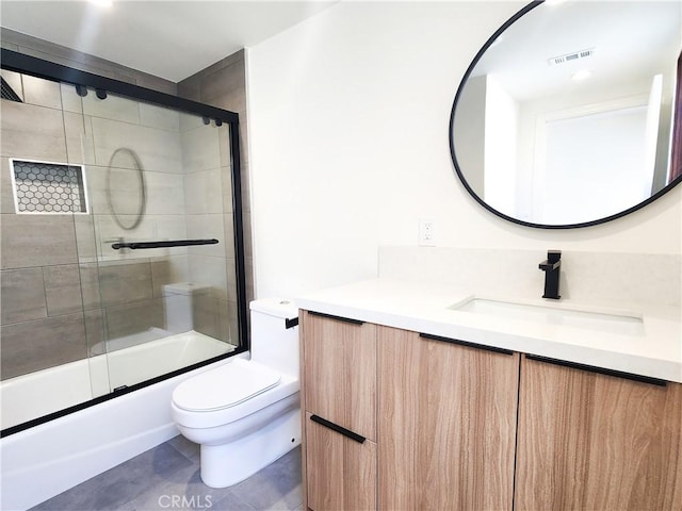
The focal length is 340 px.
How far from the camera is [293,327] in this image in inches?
66.7

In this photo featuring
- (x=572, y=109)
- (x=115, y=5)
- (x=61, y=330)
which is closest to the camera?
(x=572, y=109)

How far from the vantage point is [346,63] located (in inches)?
66.5

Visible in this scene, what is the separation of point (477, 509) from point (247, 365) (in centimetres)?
122

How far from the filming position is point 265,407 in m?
1.52

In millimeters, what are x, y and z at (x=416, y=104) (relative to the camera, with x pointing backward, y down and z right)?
(-1487, -651, 324)

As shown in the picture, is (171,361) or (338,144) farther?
(171,361)

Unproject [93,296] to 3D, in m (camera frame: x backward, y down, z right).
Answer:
(-2.12, 0.25, -1.52)

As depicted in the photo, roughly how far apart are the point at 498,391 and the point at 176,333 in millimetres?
2145

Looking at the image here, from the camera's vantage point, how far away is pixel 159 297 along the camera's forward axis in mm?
2383

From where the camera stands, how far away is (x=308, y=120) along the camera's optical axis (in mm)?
1878

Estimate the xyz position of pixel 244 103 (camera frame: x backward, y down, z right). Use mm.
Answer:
(-2184, -963, -611)

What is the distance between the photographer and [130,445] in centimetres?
173

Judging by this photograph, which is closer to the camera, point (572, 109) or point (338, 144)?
point (572, 109)

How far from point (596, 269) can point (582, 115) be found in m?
0.52

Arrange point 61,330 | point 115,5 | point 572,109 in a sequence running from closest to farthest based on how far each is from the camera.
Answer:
point 572,109 < point 115,5 < point 61,330

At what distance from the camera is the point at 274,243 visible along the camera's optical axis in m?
2.14

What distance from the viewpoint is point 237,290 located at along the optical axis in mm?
2344

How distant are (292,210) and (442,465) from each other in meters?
1.47

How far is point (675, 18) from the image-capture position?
1.00 meters

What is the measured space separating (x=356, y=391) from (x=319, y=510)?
0.53m

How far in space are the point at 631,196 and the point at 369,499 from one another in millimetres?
1275

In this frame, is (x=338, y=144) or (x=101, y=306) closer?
(x=338, y=144)
